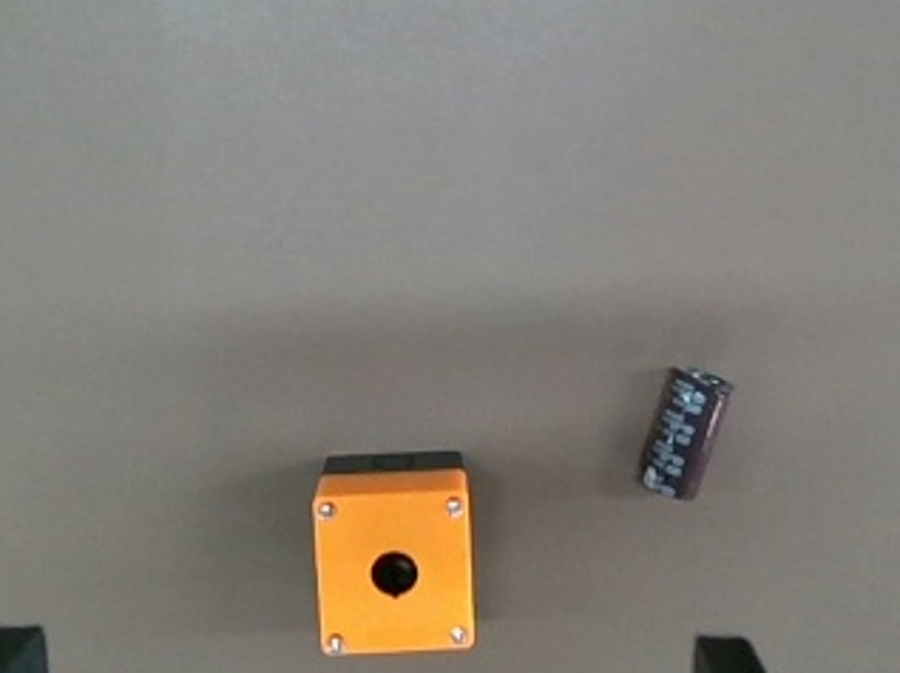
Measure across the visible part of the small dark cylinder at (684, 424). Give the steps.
Actual size ≈ 6.4 cm
Opposite edges: (662, 496), (701, 374)
Size in the image = sqrt((701 - 662)^2 + (496 - 374)^2) = 128 px
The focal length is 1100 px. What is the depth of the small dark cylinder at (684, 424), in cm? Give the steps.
Distance = focal length * actual size / size in the image = 1100 * 6.4 / 128 = 55.0 cm
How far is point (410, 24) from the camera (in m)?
0.536
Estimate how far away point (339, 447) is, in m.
0.566
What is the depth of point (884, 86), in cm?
54.7
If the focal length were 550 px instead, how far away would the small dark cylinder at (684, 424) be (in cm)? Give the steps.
Distance = focal length * actual size / size in the image = 550 * 6.4 / 128 = 27.5 cm
